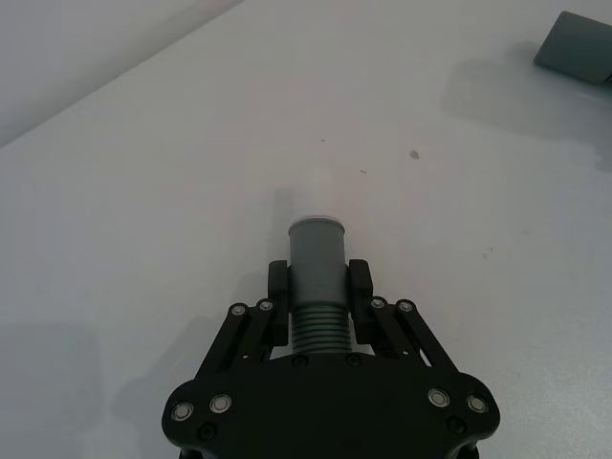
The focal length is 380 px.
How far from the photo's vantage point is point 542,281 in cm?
16.7

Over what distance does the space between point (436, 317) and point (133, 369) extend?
0.132 meters

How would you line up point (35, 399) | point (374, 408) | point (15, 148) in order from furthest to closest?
point (15, 148), point (35, 399), point (374, 408)

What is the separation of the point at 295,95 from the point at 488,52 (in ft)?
0.423

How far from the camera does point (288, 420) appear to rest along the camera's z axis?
9.3 centimetres

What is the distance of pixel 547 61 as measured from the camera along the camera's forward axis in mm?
231

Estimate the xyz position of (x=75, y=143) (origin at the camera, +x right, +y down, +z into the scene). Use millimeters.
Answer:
(-138, -52, 224)

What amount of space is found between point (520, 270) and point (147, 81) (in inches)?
9.61

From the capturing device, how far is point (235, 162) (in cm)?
20.8

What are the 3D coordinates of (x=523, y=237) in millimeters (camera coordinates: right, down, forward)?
(104, 3, 177)

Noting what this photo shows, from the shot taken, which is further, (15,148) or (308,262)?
(15,148)

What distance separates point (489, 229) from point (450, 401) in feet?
0.350

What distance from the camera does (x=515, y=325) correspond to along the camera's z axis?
158 millimetres

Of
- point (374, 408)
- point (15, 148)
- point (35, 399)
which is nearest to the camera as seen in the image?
point (374, 408)

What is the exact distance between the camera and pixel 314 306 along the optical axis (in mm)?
148

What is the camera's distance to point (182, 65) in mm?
250

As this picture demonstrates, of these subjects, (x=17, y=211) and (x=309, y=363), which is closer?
(x=309, y=363)

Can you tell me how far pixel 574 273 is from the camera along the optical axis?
0.553 feet

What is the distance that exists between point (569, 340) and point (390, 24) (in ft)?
0.724

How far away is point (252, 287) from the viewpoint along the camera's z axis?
0.175 meters

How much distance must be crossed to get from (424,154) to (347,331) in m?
0.107

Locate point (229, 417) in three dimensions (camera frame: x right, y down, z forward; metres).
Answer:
(-0.019, 0.046, 0.093)

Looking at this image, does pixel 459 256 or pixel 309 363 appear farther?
pixel 459 256
